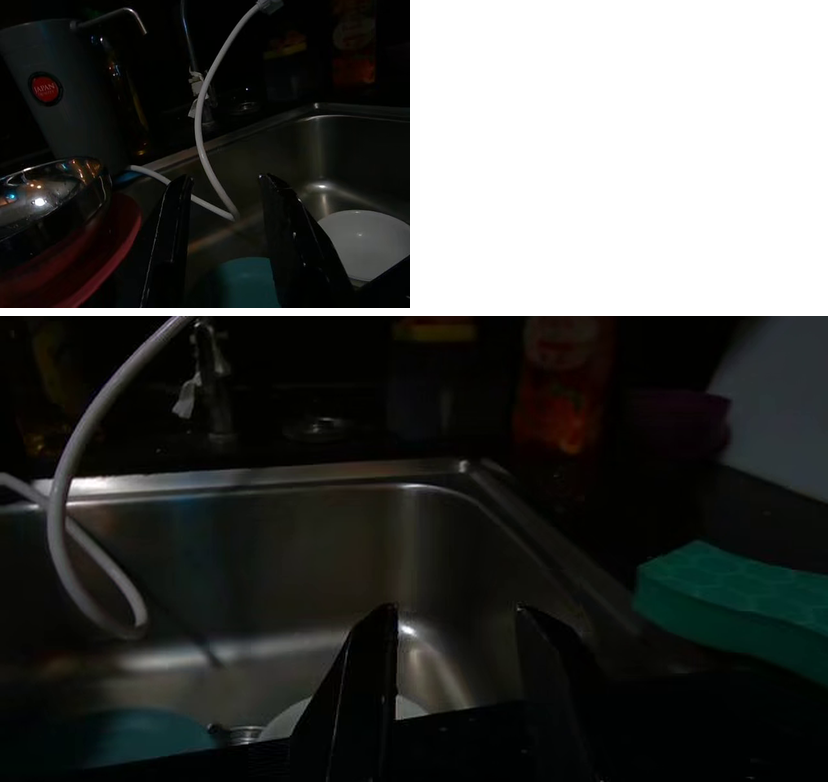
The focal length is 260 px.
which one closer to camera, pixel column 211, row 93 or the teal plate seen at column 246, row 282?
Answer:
the teal plate seen at column 246, row 282
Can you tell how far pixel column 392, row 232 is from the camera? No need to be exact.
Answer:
17 inches
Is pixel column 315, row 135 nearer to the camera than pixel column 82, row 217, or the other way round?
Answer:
pixel column 82, row 217
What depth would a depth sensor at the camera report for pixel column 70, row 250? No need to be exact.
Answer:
7 inches
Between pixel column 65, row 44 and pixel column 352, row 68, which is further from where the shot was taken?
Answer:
pixel column 352, row 68
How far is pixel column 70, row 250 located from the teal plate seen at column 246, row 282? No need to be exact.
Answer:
13 inches
